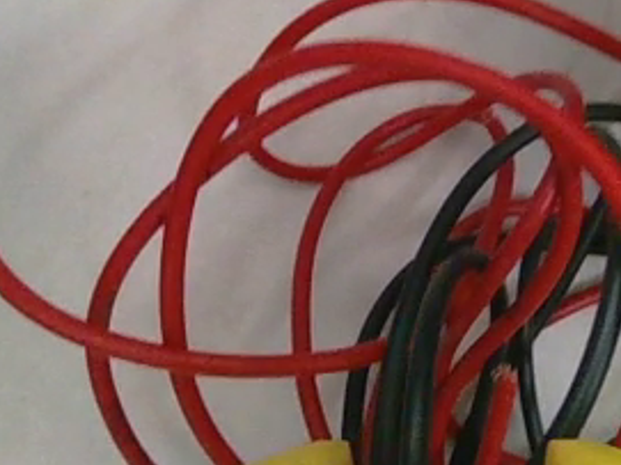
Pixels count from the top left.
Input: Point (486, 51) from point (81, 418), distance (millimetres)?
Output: Just about 100 millimetres.
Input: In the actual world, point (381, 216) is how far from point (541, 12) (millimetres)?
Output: Somewhere around 52 millimetres.
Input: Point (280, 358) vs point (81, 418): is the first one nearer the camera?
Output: Yes.
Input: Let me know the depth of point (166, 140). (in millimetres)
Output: Roughly 171 millimetres.
